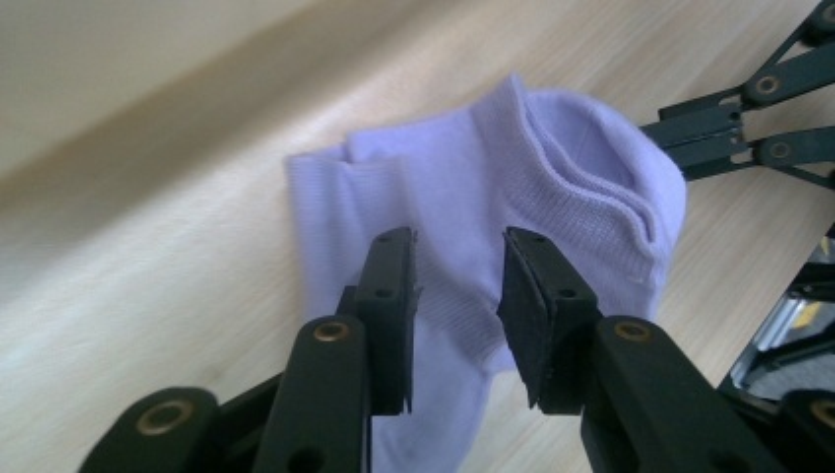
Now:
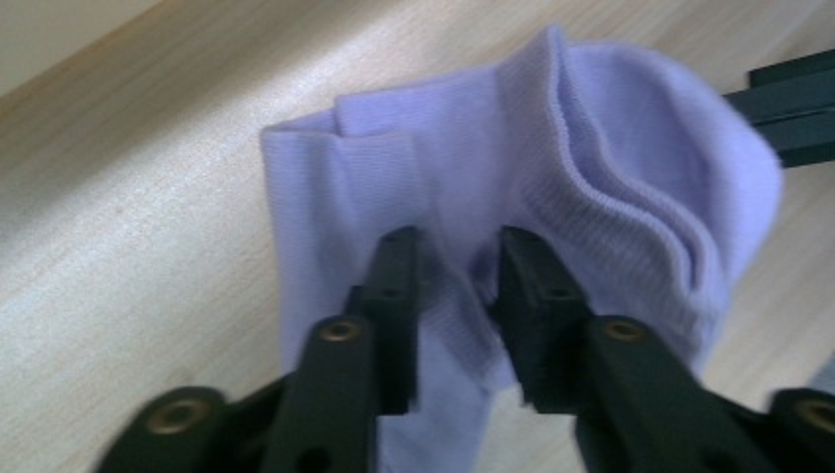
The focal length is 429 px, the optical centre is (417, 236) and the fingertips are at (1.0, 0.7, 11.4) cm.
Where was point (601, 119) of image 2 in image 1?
[558, 142]
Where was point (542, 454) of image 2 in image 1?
[523, 435]
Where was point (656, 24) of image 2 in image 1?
[589, 78]
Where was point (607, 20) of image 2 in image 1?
[553, 74]
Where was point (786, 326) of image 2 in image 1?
[711, 318]
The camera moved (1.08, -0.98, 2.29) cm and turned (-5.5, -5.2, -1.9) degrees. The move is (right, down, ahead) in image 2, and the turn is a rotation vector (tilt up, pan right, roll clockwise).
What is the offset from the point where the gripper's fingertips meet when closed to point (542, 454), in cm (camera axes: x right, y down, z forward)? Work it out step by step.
Same point in image 1: (523, 435)
Lens distortion: small
Corrected for the turn = (523, 435) rotated by (5.5, 5.2, 1.9) degrees = (554, 395)
Shift in y = 395 − 454 = -59 px
Pixels from centre = 395 − 236 = 159 px
Depth = (focal length × move down − pixels from centre × move ahead) / shift = (429 × (-0.98) − 159 × 2.29) / (-59) = (-420.42 − 364.11) / (-59) = -784.53 / (-59) = 13.3 cm
Right of the camera = (x − centre x) × depth / focal length = (542 − 417) × 13.3 / 429 = 3.9 cm
Down from the camera = (y − centre y) × depth / focal length = (454 − 236) × 13.3 / 429 = 6.8 cm
From the fingertips = (right, down, depth) − fingertips = (3.9, 6.8, 13.3) − (1.0, 0.7, 11.4) = (2.9, 6.1, 1.9) cm
Between the fingers? no
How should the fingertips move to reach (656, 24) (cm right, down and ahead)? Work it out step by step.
Same point in image 1: (589, 78)
Lens distortion: small
Corrected for the turn = (589, 78) rotated by (5.5, 5.2, 1.9) degrees = (651, 28)
Shift in x = 651 − 656 = -5 px, too small to triangulate
Estimated depth ≈ 13.1 cm
Right of the camera ≈ 7.4 cm
Down from the camera ≈ -6.6 cm
From the fingertips = (right, down, depth) − fingertips = (7.4, -6.6, 13.1) − (1.0, 0.7, 11.4) = (6.4, -7.3, 1.7) cm
Between the fingers? no
